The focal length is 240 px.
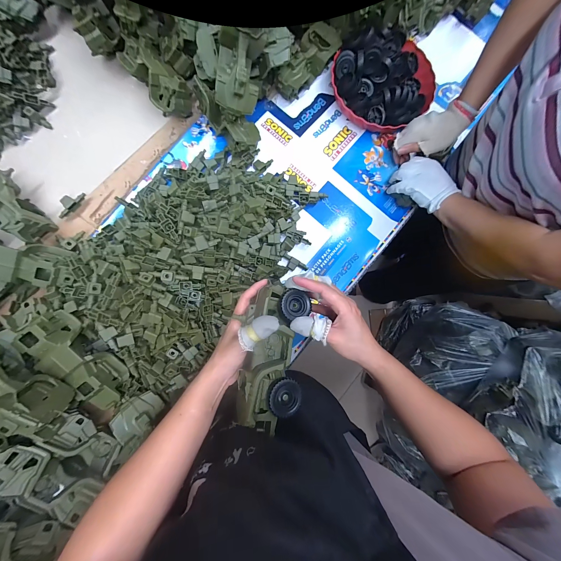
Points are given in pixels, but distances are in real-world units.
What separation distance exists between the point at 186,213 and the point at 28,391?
1.199 feet

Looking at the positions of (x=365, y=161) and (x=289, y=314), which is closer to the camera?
(x=289, y=314)

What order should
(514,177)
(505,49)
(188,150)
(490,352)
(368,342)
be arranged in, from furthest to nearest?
(490,352) → (188,150) → (505,49) → (514,177) → (368,342)

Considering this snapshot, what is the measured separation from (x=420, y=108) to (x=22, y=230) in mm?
881

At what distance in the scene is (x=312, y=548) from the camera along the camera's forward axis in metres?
0.156

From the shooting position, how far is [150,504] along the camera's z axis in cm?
23.7

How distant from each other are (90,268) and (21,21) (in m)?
0.557

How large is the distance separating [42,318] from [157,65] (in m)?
0.524

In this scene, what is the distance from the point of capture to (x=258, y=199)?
493 millimetres

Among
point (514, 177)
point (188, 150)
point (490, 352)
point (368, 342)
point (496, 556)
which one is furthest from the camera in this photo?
point (490, 352)

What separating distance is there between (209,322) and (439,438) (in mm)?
395

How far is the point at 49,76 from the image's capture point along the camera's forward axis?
1.687 ft

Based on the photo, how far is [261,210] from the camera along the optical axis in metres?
0.469

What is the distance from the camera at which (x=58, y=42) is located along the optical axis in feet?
1.712

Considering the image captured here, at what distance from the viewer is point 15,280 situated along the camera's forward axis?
425 mm

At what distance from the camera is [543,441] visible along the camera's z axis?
608mm

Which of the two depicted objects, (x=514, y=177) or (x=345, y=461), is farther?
(x=514, y=177)

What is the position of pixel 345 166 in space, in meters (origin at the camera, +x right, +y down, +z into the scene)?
(0.158, -0.275, 0.572)

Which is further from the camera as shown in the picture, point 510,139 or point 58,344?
point 58,344

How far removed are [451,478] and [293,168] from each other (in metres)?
0.599

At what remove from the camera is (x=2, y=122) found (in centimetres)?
48.8

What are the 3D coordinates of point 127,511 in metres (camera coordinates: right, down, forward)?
(-0.148, 0.223, 0.229)

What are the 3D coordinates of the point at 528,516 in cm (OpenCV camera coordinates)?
(18.9, 18.0, 18.0)
